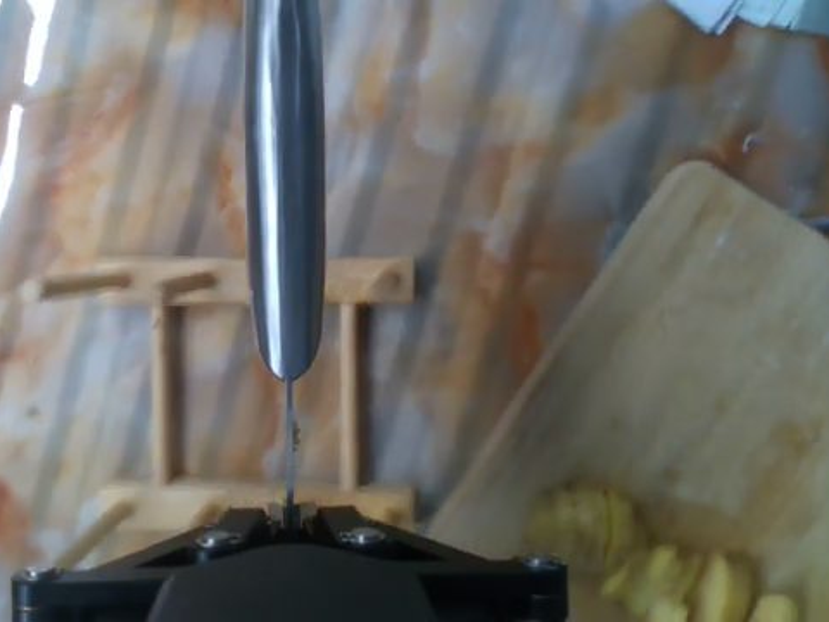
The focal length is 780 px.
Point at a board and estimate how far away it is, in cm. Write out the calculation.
Position in the image: (683, 405)
Opposite edges: (651, 527), (722, 175)
Span in pixels = sqrt((722 - 651)^2 + (527 - 175)^2) = 359 px
Real span: about 16.1 cm
Depth = focal length * real span / span in pixels = 780 * 16.1 / 359 = 35.0 cm
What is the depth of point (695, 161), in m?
0.360
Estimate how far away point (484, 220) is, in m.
0.373
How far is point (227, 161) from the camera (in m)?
0.385
